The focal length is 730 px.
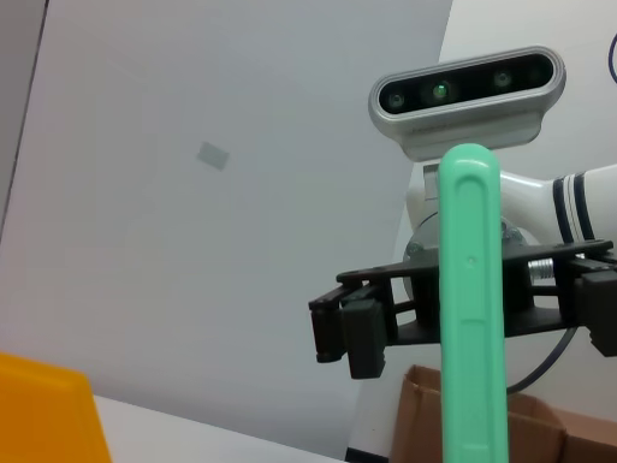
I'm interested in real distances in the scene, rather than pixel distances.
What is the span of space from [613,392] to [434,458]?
73.4 cm

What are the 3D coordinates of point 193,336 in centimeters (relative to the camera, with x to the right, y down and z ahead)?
(-12.2, 11.0, 76.9)

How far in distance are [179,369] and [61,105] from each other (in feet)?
0.99

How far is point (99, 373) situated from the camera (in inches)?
30.41

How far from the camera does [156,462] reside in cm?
61.5

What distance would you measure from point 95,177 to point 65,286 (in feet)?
0.39

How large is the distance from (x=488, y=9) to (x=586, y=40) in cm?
32.7

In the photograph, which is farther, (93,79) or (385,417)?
(385,417)

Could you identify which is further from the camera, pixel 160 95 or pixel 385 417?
pixel 385 417

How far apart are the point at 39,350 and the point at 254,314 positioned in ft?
0.76

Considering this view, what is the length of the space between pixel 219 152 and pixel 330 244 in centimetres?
15.0

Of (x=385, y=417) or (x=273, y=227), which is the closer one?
(x=273, y=227)

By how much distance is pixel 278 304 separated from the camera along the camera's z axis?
0.77 m

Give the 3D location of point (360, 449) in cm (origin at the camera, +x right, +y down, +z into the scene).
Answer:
(19.0, 80.3, 271.5)

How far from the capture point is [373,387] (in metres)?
2.68

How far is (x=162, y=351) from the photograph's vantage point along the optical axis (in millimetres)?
770

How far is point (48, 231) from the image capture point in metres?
0.77

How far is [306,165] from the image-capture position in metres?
0.76

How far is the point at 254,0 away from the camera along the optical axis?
748mm

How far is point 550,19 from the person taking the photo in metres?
2.44

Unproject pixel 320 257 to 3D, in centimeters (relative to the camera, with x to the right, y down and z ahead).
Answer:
(1.3, 2.8, 76.2)
